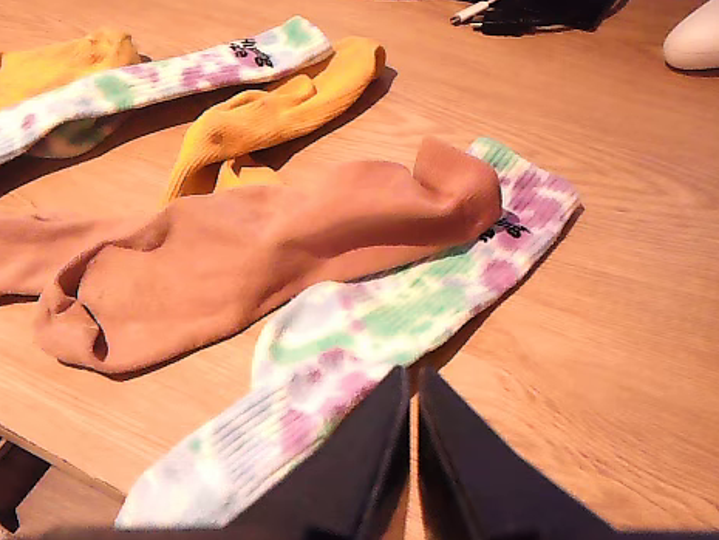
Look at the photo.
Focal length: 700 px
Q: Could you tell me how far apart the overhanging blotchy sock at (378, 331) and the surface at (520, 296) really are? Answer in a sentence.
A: The Euclidean distance from the overhanging blotchy sock at (378, 331) to the surface at (520, 296) measures 81 mm.
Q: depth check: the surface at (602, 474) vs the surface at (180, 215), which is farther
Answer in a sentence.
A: Comparing the surface at (180, 215) and the surface at (602, 474), the more distant object is the surface at (180, 215).
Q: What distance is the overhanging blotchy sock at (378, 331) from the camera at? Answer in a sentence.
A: Seen from the camera, the overhanging blotchy sock at (378, 331) lies at a depth of 357 mm.
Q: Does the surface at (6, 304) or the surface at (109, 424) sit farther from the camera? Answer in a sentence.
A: For the surface at (6, 304) versus the surface at (109, 424), the deeper object is the surface at (6, 304).
